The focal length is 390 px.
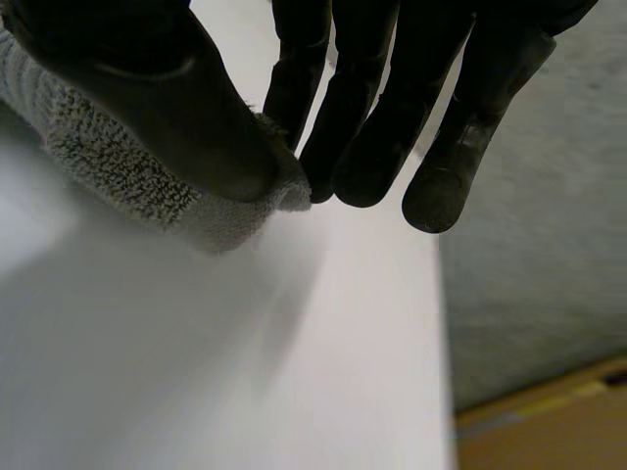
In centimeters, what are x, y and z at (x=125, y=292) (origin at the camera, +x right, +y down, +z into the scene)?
(-7.0, 2.3, 14.7)

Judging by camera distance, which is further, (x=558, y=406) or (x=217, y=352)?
(x=558, y=406)

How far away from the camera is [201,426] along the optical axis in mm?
146

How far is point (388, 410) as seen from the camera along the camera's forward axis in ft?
0.77

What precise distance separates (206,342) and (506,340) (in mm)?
840

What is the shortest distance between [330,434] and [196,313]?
9.3cm

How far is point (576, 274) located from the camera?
702mm

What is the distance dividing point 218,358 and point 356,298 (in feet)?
0.40

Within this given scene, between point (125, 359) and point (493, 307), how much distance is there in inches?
31.55

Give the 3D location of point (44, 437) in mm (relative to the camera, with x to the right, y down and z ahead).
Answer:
(-77, 60, 111)

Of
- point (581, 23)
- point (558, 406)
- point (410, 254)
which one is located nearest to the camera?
point (410, 254)

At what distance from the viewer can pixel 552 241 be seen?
0.68 m

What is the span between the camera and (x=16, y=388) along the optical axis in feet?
0.36

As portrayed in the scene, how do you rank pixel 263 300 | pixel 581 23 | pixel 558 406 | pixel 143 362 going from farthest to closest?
pixel 558 406 > pixel 581 23 > pixel 263 300 > pixel 143 362

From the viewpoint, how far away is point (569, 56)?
534 millimetres

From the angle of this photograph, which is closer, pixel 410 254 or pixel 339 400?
pixel 339 400

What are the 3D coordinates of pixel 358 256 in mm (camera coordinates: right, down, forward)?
(36, 18, 293)

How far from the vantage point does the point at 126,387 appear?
0.13 metres

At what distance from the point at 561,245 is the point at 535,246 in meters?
0.04

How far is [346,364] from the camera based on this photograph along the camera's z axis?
223mm

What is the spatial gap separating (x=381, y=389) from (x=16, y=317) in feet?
0.64

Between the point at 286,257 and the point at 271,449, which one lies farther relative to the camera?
the point at 286,257

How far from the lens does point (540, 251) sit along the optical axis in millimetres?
696
